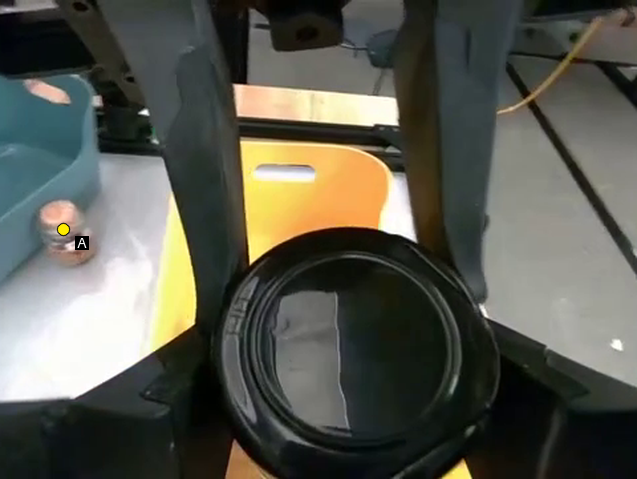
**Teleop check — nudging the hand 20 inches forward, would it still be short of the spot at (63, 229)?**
no

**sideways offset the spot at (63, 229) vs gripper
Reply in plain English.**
The sideways correction needed to align the end effector with the spot at (63, 229) is 9.0 inches left.

